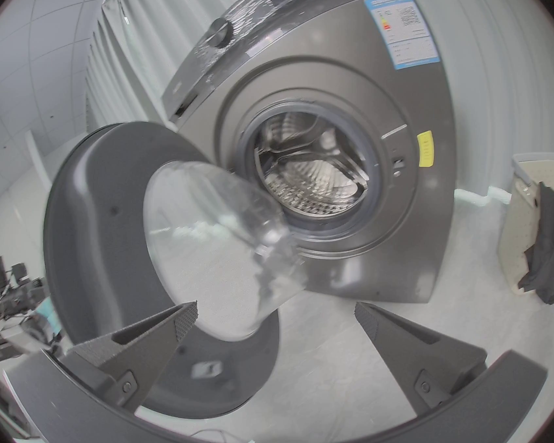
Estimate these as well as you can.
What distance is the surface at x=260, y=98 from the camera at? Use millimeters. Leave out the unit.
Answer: 267
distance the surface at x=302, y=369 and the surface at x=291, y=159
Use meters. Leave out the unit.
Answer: 0.733
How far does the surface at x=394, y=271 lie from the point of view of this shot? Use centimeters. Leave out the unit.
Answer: 35.6
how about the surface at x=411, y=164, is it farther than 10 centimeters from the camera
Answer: Yes.
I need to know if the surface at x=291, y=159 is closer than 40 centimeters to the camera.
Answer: No.
